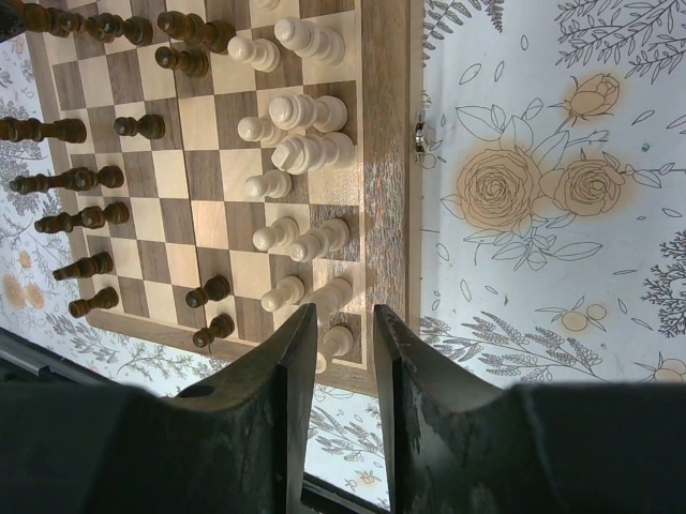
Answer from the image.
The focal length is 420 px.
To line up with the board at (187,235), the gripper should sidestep left.
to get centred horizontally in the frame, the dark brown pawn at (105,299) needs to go right.
